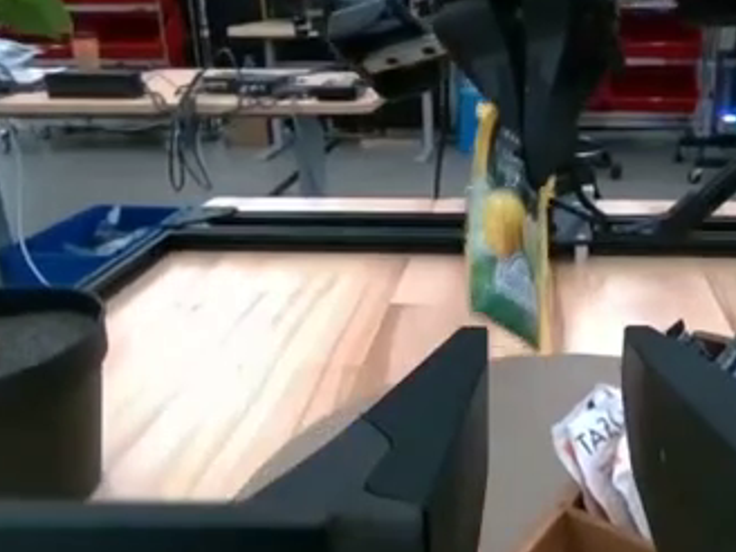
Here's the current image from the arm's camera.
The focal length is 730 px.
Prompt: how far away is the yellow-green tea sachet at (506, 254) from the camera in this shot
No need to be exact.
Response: Around 25 cm.

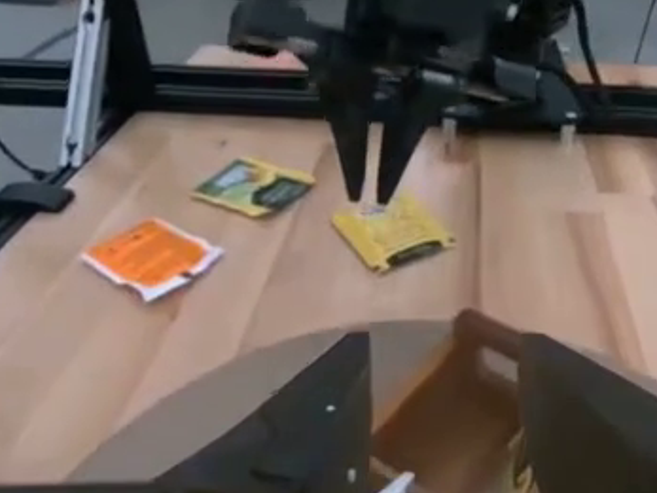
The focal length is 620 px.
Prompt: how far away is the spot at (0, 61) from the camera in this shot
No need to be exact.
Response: Around 68 cm.

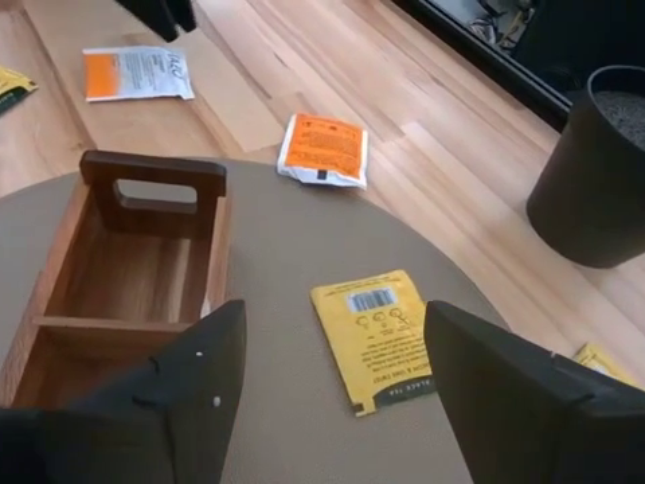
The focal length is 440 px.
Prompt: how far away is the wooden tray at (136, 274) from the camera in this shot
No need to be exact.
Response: Around 23 cm.

